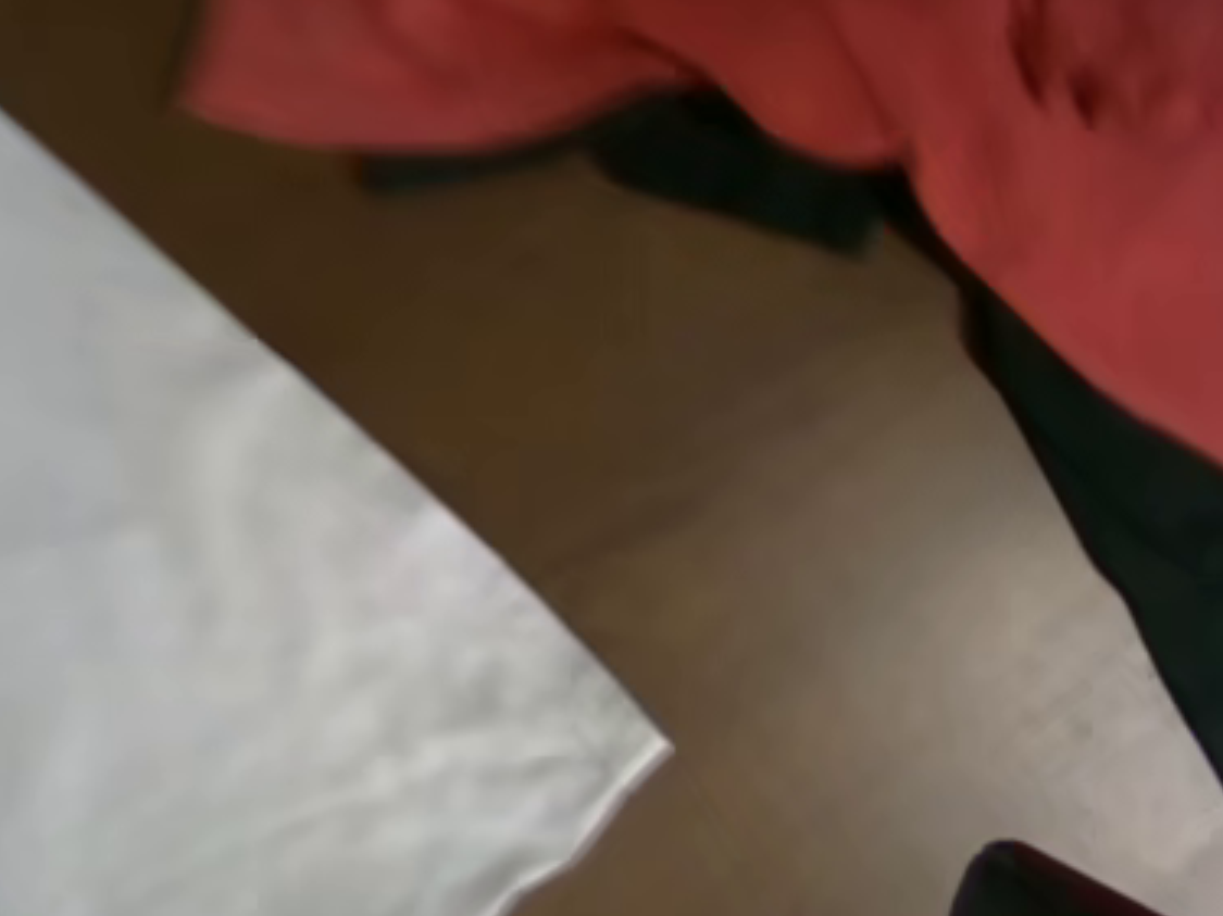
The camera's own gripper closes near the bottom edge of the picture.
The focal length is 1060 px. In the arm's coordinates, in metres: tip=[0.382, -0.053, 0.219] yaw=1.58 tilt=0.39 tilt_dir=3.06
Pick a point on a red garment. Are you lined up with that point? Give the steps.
Red garment: at (1178, 102)
Spot straight below the gripper: (433, 593)
Gap right in the image ≈ 0.219 m
Gap up in the image ≈ 0.147 m
Image right, in the arm's axes = (cos(yaw), sin(yaw)) = (cos(1.58), sin(1.58)) = (-0.009, 1.000)
Image up, in the arm's axes = (-sin(yaw), cos(yaw)) = (-1.000, -0.009)
Move = gap right × image right + gap up × image up = 0.219 × (-0.009, 1.000) + 0.147 × (-1.000, -0.009) = (-0.149, 0.218) m
Target = tip + move = (0.382, -0.053) + (-0.149, 0.218) = (0.233, 0.165) m
Length of the move = √((-0.149)² + 0.218²) = 0.264 m
Lined up (within 0.02 m)? 0.264 ≥ 0.02, so no
